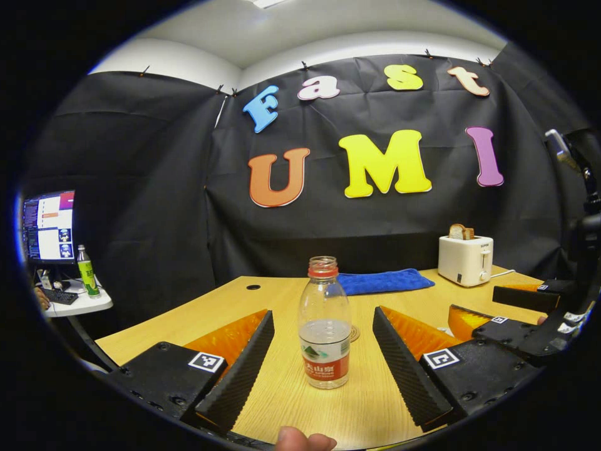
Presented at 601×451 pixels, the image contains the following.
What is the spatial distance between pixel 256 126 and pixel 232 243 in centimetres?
68.0

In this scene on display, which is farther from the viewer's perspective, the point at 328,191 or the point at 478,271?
the point at 328,191

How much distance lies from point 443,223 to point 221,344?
0.76 metres

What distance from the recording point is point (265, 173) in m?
0.83

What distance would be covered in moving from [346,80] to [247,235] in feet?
3.25

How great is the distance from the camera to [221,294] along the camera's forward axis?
1.942ft

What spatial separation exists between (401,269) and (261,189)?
2.189ft

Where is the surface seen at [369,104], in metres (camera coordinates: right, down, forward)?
(0.280, -0.609, 0.689)

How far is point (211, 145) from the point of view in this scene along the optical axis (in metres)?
0.95

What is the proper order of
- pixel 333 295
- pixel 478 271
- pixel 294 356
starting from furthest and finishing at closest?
pixel 478 271 → pixel 294 356 → pixel 333 295

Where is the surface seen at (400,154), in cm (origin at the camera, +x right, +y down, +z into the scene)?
(36.4, -30.5, 63.2)

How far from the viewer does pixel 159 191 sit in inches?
28.45

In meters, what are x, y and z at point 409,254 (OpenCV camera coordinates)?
(0.389, 0.119, 0.633)

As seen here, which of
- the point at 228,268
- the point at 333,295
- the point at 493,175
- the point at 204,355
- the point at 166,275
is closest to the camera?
the point at 204,355

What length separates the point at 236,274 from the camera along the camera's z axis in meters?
0.88

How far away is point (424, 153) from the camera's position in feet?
2.00

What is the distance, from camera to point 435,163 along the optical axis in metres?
0.60

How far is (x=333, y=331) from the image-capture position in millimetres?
159

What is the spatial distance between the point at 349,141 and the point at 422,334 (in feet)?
2.51

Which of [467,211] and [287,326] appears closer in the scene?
[287,326]

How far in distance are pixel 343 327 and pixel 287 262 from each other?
0.63 metres

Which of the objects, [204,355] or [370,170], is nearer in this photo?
[204,355]

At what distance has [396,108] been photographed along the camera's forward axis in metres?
0.64
